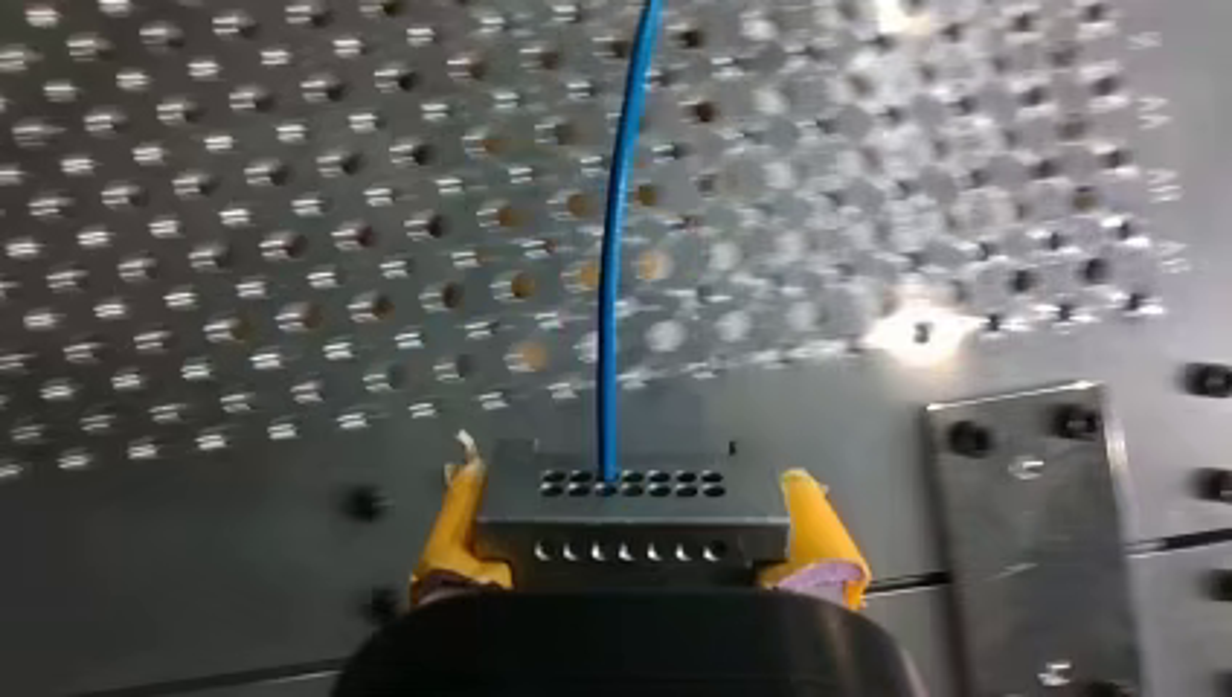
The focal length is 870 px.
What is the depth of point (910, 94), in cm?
24.1
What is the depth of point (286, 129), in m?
0.240
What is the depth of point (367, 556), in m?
0.249
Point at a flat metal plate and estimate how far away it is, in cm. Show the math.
Position in the image: (1032, 535)
Edges: (943, 558), (1118, 536)
Apparent size = √((1118 - 943)² + (558 - 536)²) = 176 px
Physical size ≈ 4.8 cm
Depth = focal length × physical size / apparent size = 870 × 4.8 / 176 = 23.7 cm
